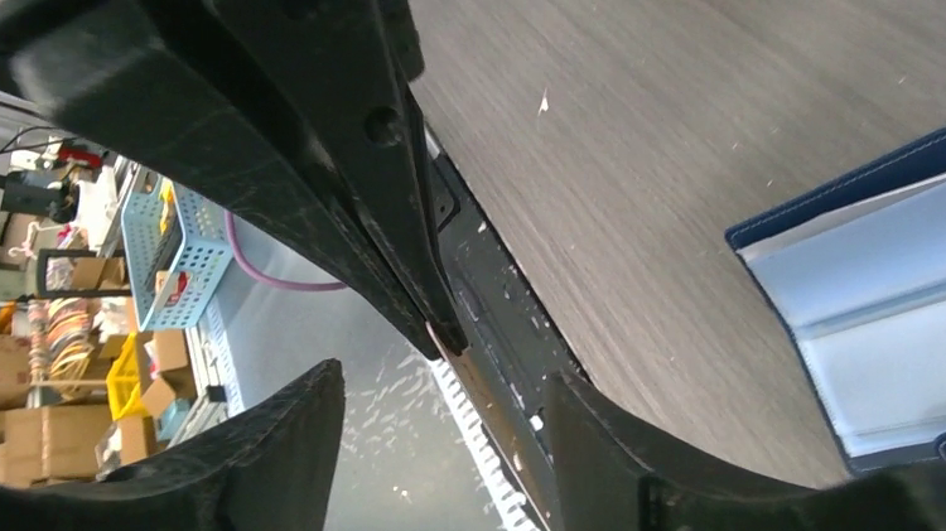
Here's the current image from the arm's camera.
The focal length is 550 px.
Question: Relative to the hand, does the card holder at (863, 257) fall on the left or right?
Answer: right

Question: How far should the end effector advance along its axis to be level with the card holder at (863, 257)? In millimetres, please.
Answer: about 107 mm

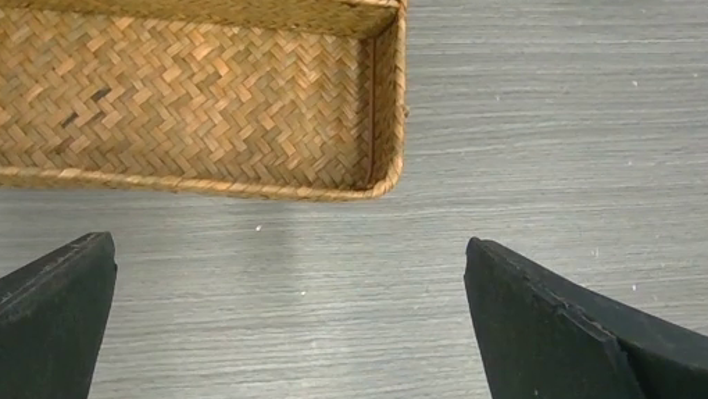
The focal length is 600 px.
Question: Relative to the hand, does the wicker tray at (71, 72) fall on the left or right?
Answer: left

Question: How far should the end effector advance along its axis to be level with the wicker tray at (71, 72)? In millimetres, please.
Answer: about 182 mm

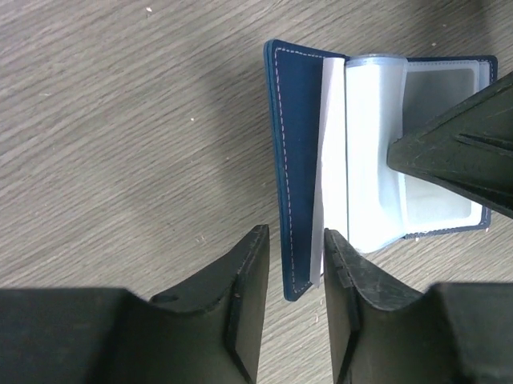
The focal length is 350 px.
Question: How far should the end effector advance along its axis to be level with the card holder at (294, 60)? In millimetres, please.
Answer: about 47 mm

